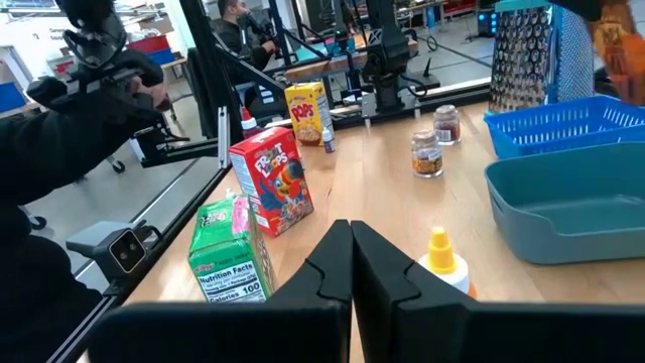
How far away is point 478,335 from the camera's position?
0.036 m

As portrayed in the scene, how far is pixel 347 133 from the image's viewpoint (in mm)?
710

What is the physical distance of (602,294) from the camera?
246 millimetres

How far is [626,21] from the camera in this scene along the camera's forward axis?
311mm

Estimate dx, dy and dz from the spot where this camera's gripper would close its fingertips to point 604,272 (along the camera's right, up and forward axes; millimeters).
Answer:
(218, -56, 153)

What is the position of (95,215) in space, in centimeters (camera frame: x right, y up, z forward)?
(-201.2, -31.3, 289.7)

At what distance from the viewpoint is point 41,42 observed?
361.8cm

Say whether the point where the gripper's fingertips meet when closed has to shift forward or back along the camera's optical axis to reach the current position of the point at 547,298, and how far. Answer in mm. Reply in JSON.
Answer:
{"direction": "forward", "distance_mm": 145}

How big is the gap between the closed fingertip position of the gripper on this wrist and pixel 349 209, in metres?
0.333

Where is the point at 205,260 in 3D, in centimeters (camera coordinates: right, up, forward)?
(-7.3, -5.0, 20.5)

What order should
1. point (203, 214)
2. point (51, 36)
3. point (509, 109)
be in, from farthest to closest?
point (51, 36) → point (509, 109) → point (203, 214)

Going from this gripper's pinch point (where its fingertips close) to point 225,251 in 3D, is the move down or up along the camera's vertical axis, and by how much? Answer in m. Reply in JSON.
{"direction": "down", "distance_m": 0.026}

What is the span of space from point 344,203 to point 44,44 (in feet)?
15.495

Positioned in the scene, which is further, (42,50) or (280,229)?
(42,50)

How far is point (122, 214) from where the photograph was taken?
2775mm

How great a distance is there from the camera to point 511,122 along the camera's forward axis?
0.455 m

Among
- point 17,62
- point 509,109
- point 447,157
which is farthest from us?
point 17,62

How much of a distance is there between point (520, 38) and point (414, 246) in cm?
39.4

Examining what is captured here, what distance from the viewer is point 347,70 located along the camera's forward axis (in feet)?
6.114

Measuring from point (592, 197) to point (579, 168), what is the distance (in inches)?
1.33

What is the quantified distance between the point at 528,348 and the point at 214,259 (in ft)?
0.642

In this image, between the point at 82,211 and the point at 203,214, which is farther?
the point at 82,211

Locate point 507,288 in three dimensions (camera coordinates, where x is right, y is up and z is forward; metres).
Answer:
(0.155, -0.091, 0.271)

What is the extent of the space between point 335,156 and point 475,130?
249mm

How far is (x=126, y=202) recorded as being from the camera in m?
3.009

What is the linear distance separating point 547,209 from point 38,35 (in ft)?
16.258
